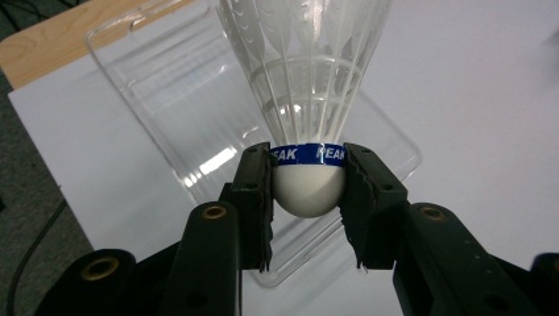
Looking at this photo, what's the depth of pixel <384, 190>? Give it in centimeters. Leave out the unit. 8
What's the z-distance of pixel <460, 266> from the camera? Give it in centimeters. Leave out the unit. 5
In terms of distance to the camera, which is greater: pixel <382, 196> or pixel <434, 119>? pixel <434, 119>
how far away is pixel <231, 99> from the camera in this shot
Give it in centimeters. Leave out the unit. 31
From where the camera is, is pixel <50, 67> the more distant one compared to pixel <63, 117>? yes
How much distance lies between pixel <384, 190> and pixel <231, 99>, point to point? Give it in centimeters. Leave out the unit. 26
